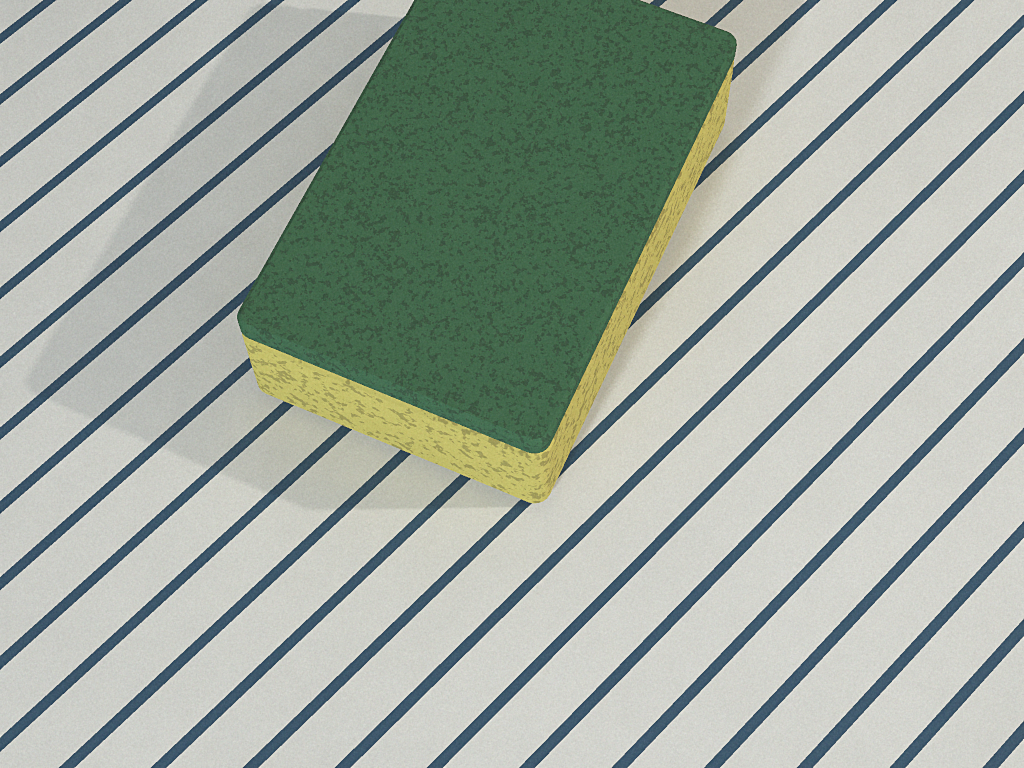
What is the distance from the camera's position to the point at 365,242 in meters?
0.408

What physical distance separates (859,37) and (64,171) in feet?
0.628

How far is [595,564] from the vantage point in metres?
0.414

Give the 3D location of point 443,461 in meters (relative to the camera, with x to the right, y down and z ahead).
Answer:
(-0.015, 0.017, 0.419)

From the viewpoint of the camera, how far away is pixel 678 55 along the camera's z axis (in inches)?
16.80

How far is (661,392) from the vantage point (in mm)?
431

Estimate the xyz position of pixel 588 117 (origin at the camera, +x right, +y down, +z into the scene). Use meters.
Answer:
(0.016, -0.057, 0.420)

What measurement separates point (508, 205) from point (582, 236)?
0.056 feet

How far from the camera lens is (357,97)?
0.464m

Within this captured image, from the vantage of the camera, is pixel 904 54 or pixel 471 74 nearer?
pixel 471 74

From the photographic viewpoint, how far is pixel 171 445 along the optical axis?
1.402ft

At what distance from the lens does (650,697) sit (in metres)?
0.402

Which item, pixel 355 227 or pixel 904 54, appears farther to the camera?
pixel 904 54

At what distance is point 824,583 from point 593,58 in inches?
4.87

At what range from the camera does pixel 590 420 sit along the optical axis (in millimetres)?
428

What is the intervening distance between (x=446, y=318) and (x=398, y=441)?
34mm

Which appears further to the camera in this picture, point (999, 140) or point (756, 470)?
point (999, 140)
